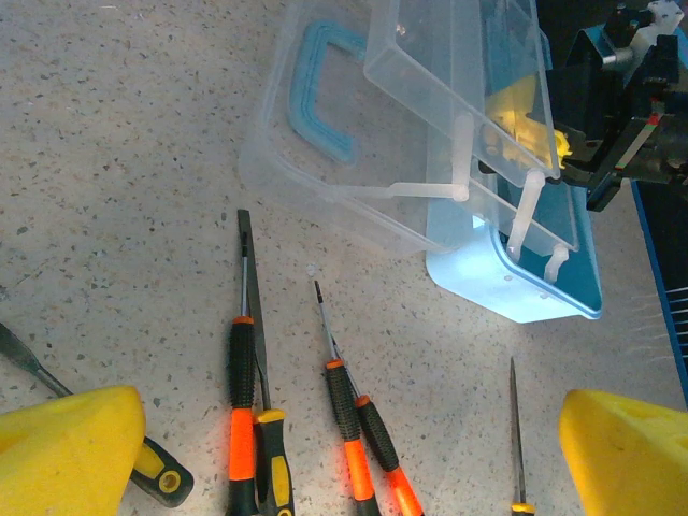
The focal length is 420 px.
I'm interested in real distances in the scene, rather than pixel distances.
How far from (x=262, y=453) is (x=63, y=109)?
19.8 centimetres

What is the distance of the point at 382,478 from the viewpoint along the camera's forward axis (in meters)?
0.254

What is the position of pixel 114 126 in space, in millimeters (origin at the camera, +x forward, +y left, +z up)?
(220, 122, 70)

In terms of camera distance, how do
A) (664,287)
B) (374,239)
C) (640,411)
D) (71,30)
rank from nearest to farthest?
(640,411) → (71,30) → (374,239) → (664,287)

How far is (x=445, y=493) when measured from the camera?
0.281 metres

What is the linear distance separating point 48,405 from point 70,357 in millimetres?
117

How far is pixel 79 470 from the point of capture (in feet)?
0.242

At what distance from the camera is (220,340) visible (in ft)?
0.724

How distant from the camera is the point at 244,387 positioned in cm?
20.8

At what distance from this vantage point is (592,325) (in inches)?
19.32

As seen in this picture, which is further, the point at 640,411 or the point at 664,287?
the point at 664,287

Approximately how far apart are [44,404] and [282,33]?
0.299 m

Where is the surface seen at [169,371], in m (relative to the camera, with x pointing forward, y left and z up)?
(0.201, 0.084, -0.055)

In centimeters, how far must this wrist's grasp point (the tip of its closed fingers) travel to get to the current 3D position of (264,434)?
13.4

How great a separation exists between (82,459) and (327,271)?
0.680 ft

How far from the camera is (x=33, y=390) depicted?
0.552 feet

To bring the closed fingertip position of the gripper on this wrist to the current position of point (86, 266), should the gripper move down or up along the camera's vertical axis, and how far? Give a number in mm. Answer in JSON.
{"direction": "up", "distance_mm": 30}

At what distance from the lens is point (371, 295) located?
0.966 feet

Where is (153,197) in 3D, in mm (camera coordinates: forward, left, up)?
(221, 101, 32)

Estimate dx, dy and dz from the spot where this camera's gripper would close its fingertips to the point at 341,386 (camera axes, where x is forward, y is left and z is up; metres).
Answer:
(0.151, 0.003, -0.041)

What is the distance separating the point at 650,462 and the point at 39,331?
0.208m

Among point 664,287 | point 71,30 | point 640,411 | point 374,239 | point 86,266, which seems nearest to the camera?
point 640,411

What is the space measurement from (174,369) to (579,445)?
0.579 ft

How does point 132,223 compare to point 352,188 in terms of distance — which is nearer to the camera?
point 132,223

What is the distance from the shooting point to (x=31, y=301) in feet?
0.579

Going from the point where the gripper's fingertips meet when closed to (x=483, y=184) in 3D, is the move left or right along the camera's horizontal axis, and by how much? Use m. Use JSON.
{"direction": "right", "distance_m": 0.078}

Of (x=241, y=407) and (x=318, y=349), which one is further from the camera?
(x=318, y=349)
